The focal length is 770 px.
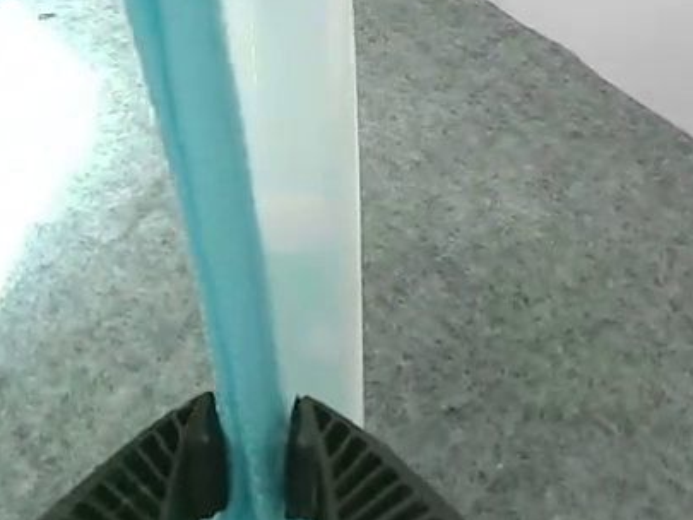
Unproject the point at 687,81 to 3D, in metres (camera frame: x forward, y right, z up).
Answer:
(0.401, 0.171, 0.090)

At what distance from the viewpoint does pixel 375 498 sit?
101 mm

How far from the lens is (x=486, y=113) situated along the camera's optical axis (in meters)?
0.387

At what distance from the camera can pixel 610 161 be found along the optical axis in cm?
38.3

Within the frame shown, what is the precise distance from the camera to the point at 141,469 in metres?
0.107

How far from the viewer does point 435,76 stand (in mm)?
394

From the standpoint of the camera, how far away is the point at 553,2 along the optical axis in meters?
0.426

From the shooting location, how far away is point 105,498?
0.101 metres

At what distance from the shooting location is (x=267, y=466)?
0.422 ft

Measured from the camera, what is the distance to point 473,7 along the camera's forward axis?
420 millimetres
